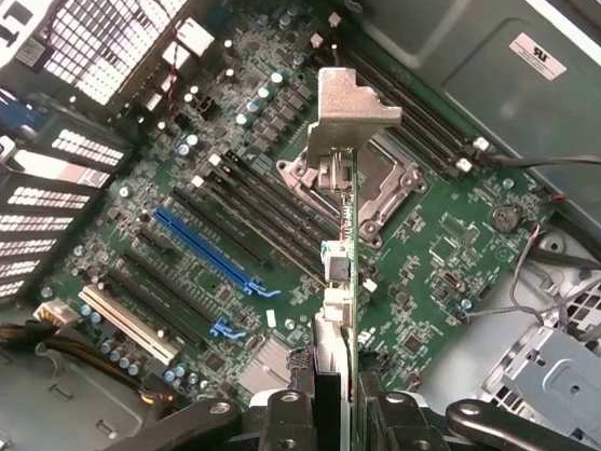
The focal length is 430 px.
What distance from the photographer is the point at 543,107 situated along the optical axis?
257 millimetres

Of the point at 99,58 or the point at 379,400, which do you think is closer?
the point at 379,400

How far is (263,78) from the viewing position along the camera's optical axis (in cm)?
33.2

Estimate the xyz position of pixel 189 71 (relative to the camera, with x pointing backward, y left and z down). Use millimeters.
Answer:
(-320, 82, -114)

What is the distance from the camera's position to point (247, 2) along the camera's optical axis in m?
0.333

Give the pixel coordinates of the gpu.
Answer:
(342, 303)

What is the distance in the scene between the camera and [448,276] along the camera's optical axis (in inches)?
12.63

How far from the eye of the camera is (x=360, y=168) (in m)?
0.330

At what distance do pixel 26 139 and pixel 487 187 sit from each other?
310mm

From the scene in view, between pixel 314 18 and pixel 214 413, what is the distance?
12.24 inches

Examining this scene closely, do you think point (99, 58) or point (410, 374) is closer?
point (99, 58)

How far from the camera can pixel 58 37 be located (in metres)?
0.220

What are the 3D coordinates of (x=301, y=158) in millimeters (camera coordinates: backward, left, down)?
(-330, -1, -52)

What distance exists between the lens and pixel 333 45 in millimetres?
330

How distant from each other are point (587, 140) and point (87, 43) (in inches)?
11.65

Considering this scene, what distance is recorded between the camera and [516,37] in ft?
0.737

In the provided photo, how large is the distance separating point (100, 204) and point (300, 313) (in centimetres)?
17.7

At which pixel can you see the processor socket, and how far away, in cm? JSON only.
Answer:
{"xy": [386, 194], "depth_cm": 32.9}

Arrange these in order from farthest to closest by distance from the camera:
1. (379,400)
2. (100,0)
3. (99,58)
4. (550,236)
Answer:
(550,236) → (99,58) → (100,0) → (379,400)
